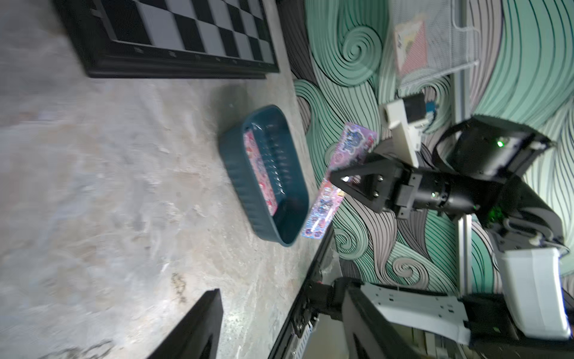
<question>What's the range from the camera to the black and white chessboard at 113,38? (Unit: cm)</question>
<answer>19.3</answer>
